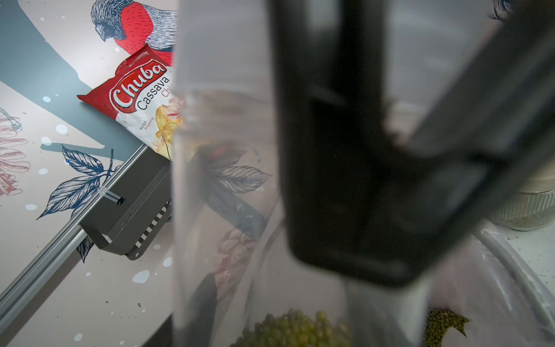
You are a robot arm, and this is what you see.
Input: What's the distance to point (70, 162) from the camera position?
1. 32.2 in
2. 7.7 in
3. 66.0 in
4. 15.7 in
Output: 4
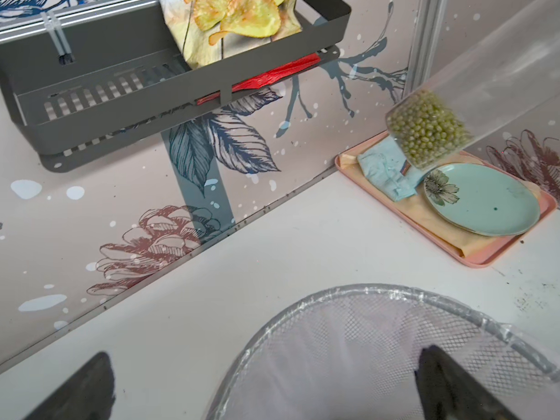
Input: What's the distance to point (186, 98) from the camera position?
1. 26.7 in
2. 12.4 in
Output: 2
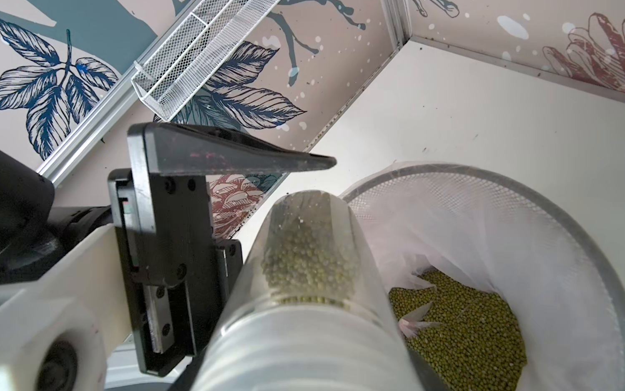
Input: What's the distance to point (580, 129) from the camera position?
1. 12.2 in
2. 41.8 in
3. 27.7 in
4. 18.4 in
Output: 4
